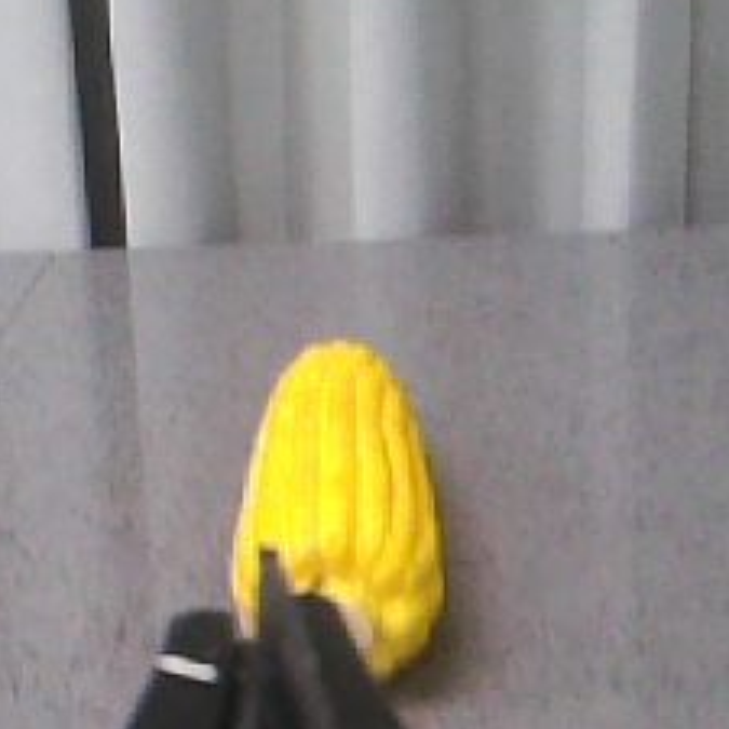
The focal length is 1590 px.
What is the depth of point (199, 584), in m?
0.44
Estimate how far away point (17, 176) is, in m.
0.79
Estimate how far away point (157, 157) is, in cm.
77.1
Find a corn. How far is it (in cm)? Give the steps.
Location: (341, 497)
Edge pixels: (241, 510), (435, 510)
Size in the image = 435 - 241 = 194 px
True size ≈ 4.8 cm
Depth = focal length · true size / size in the image = 1590 · 4.8 / 194 = 39.3 cm
